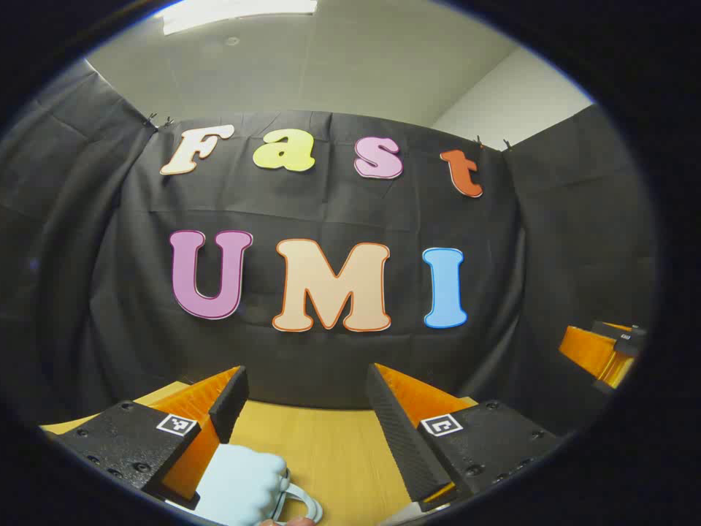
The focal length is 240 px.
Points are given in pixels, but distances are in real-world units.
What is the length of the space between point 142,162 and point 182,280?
2.229ft

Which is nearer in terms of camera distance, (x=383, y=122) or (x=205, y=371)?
(x=205, y=371)

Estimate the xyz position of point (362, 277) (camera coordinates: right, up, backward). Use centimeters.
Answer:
(3.6, -4.9, -67.5)

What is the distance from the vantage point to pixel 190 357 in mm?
576

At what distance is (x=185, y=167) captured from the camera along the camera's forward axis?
2.173 feet

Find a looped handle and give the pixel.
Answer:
[313, 504]

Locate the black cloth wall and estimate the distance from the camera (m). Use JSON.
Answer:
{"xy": [318, 219], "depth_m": 0.689}

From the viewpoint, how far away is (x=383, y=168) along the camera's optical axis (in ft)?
2.562

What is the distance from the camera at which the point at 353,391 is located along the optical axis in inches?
25.08

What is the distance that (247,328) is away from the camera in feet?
1.991

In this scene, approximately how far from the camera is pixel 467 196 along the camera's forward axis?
82.3cm

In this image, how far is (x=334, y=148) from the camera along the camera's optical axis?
74.3 cm

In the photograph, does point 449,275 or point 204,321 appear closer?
point 204,321

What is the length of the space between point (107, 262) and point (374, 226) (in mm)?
1016

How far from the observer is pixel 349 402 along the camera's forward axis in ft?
2.074

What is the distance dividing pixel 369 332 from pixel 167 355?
0.696m

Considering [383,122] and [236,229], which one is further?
[383,122]

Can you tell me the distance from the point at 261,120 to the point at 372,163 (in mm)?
517

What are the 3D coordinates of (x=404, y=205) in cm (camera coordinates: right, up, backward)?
(18.9, 21.8, -75.7)

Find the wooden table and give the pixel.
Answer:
(332, 453)
